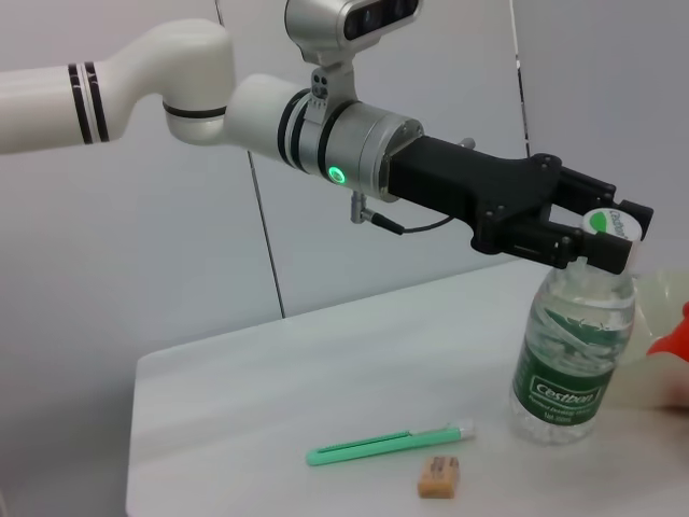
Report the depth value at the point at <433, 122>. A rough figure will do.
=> The depth is 91 cm.
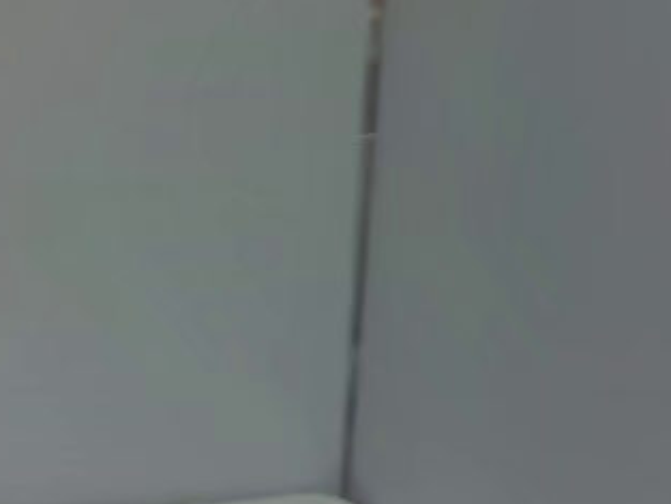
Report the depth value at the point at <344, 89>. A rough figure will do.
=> The depth is 73 cm.
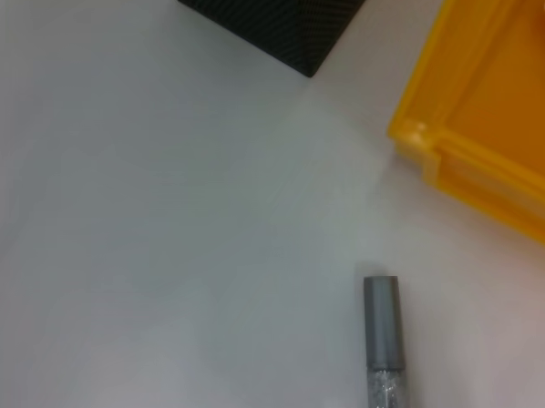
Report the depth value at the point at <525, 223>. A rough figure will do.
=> The depth is 18 cm.
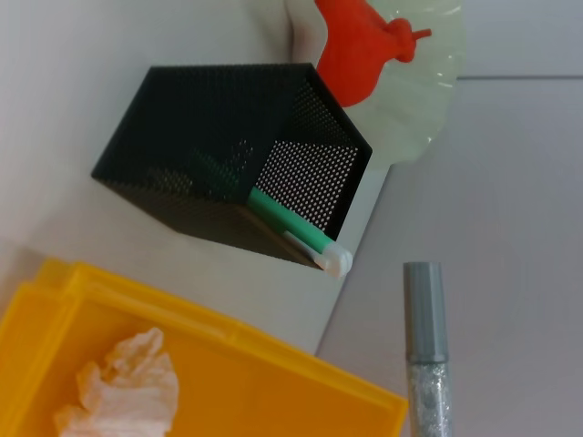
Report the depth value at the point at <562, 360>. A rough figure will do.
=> The depth is 38 cm.
